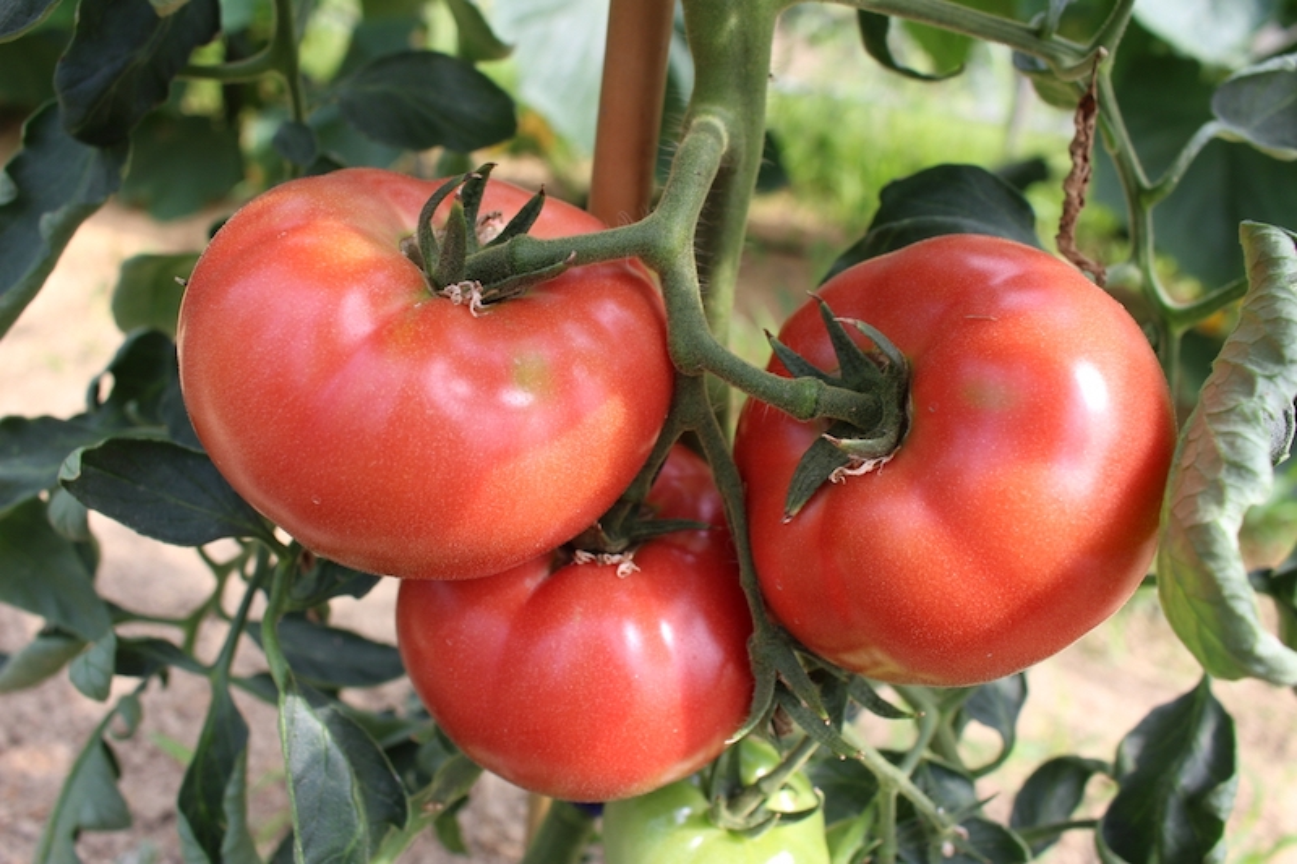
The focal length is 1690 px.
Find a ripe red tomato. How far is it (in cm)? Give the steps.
Pixel: (415, 383)
Endpoints: (182, 320), (649, 446)
Span in the image = √((649 − 182)² + (446 − 320)²) = 484 px
Actual span ≈ 8.5 cm
Distance = focal length × actual span / span in the image = 1690 × 8.5 / 484 = 29.7 cm
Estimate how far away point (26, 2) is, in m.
0.343
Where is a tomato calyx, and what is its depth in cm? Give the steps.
Pixel: (843, 435)
Endpoints: (790, 519), (869, 325)
Span in the image = √((869 − 790)² + (519 − 325)²) = 209 px
Actual span ≈ 3.9 cm
Distance = focal length × actual span / span in the image = 1690 × 3.9 / 209 = 31.5 cm
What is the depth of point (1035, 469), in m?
0.298
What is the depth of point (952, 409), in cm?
30.8
